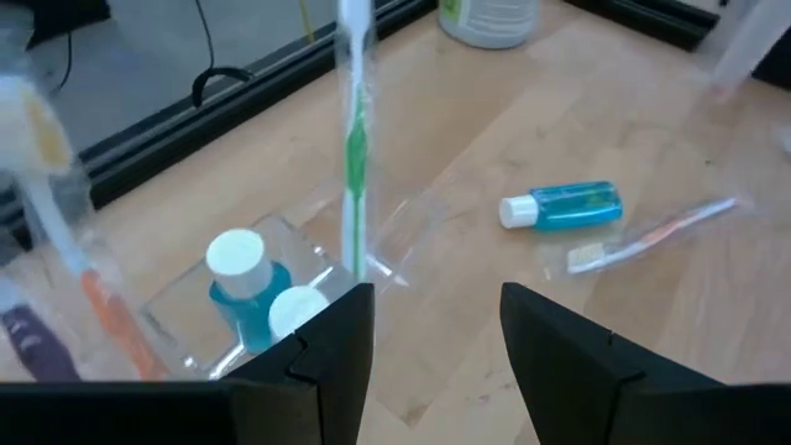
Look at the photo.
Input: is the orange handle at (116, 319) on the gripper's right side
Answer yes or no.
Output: No.
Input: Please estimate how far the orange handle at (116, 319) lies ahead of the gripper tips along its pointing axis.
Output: 1.5 centimeters.
